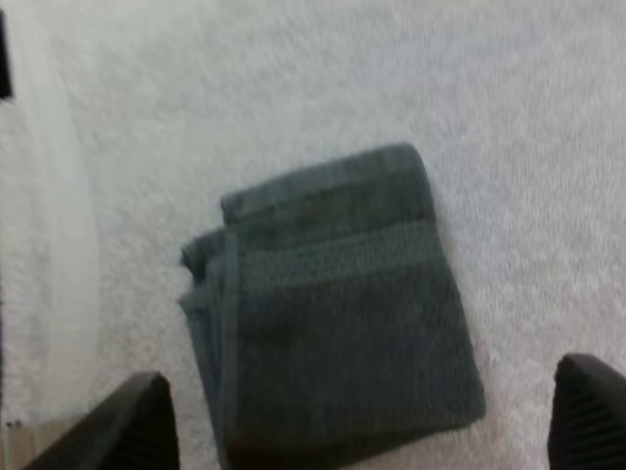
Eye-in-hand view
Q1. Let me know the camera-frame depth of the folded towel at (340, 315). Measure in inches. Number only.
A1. 15.5

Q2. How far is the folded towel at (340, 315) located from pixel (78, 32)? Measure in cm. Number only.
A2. 28.0

